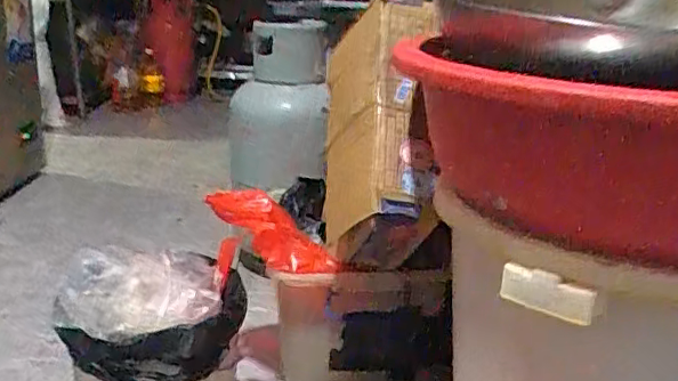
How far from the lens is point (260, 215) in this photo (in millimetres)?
1253

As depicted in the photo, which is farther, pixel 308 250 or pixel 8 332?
pixel 8 332

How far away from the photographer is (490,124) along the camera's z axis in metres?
0.821

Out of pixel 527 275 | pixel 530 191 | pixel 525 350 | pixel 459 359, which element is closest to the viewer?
pixel 527 275

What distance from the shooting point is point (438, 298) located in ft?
3.858

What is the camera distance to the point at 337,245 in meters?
1.236

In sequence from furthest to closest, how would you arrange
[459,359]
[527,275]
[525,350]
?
[459,359], [525,350], [527,275]

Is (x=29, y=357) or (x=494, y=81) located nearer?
(x=494, y=81)

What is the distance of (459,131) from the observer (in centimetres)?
92.3

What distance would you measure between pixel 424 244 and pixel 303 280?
0.867 feet

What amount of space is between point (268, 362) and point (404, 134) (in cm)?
71.3

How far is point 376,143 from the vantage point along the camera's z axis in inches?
44.59

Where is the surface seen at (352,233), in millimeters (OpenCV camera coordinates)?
(24, 80, 1189)

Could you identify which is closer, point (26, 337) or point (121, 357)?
point (121, 357)

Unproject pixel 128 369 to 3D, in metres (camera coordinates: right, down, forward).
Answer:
(-0.319, 0.270, 0.969)

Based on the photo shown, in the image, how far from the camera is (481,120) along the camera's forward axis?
833mm

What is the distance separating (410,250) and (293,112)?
76.6 centimetres

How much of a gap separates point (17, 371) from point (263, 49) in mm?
1198

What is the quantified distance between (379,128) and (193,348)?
1.545 feet

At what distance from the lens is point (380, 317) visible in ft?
4.166

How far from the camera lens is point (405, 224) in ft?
3.525

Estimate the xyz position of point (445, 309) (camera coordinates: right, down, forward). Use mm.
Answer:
(197, 220, 1176)

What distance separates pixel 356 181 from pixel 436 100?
42.7 centimetres
